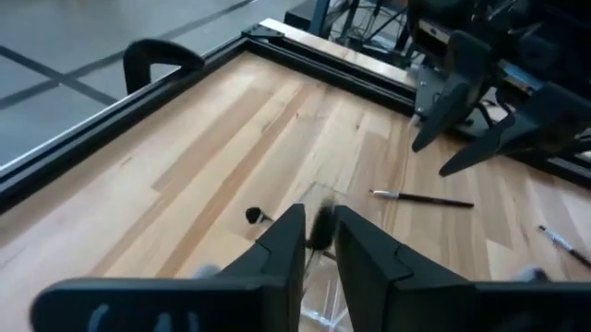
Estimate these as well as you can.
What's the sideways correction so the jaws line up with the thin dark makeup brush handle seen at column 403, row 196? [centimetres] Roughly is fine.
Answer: I'd say 11 centimetres to the right.
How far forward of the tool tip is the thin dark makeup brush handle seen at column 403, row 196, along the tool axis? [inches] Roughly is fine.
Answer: Close to 9 inches.
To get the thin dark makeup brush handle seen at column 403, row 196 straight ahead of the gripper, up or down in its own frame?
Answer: Move down.
